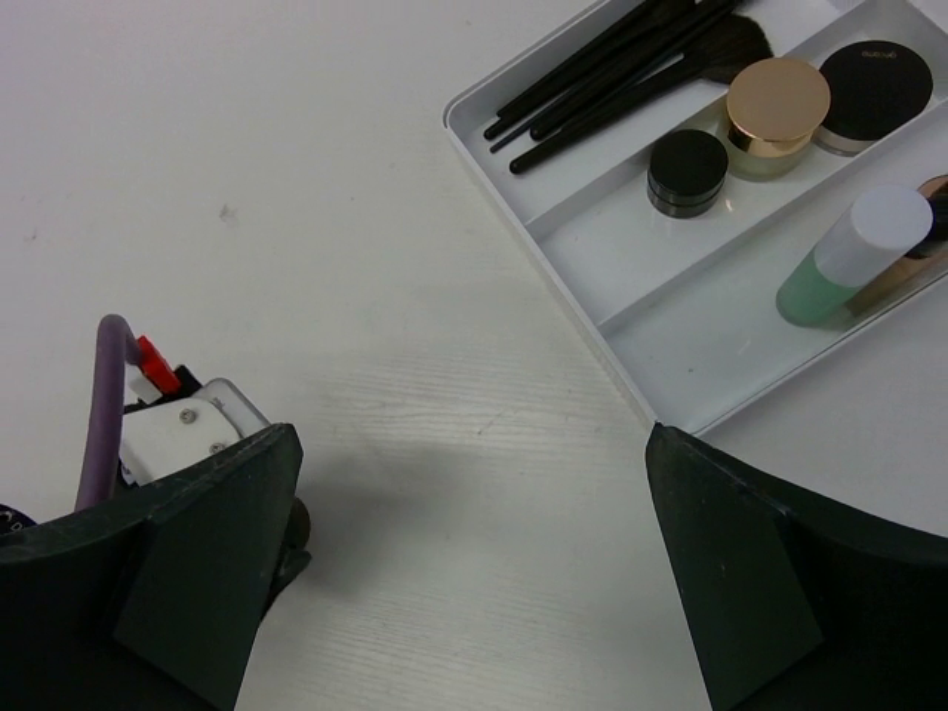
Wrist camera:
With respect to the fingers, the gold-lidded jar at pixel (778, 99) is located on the right.
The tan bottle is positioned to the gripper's right.
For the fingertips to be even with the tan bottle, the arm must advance 14 cm.
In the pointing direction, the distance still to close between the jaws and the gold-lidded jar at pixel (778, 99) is 25 cm.
